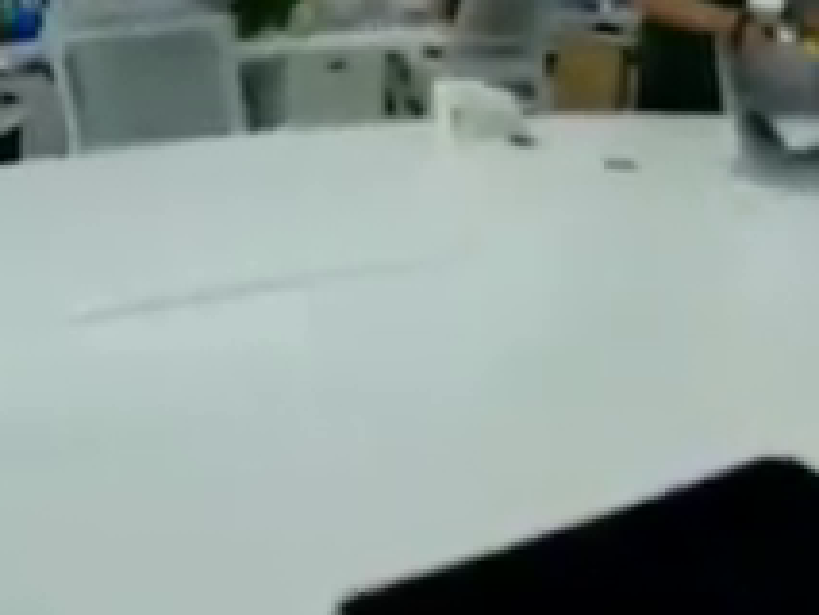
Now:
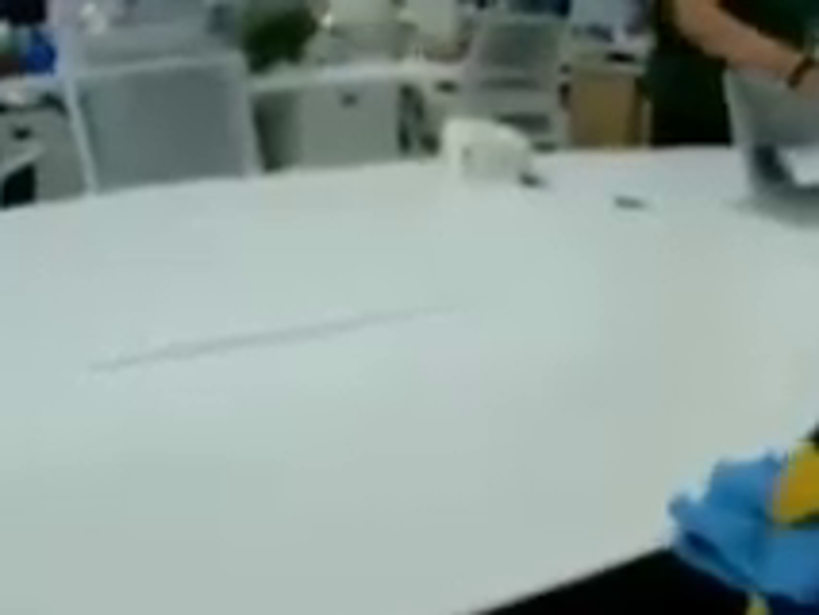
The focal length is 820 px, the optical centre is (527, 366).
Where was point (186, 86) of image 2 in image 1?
[173, 51]
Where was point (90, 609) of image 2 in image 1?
[79, 558]
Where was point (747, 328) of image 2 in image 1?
[741, 288]
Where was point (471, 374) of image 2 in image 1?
[465, 327]
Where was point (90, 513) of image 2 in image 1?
[78, 462]
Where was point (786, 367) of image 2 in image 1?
[781, 326]
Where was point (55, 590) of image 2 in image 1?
[43, 539]
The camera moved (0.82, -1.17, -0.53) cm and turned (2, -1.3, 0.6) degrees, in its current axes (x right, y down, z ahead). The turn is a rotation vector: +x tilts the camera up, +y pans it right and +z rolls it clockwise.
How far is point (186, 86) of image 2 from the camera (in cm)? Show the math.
Same point in image 1: (173, 51)
Lens distortion: too large to triangulate
Estimated depth ≈ 164.8 cm
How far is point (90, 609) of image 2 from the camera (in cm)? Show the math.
Same point in image 1: (79, 558)
Lens distortion: too large to triangulate
Estimated depth ≈ 29.0 cm
